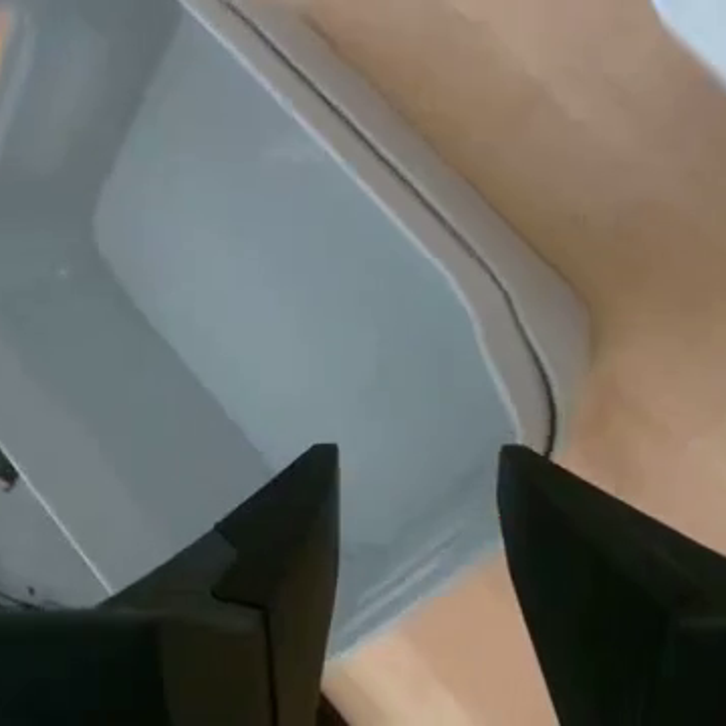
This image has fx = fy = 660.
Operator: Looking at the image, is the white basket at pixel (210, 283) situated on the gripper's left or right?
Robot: Should be left.
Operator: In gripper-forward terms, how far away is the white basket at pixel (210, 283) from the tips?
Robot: 17.4 cm more.
